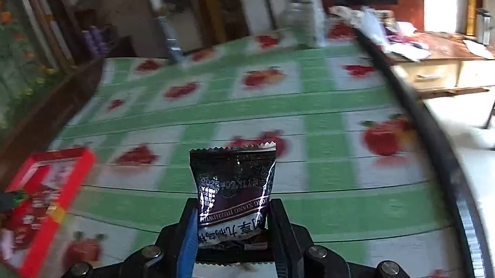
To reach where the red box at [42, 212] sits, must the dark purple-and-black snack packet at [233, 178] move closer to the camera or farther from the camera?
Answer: Farther
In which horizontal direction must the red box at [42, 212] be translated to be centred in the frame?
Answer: Right
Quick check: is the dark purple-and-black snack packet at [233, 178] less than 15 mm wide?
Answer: No
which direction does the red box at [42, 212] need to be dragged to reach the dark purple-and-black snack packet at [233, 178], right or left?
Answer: Right
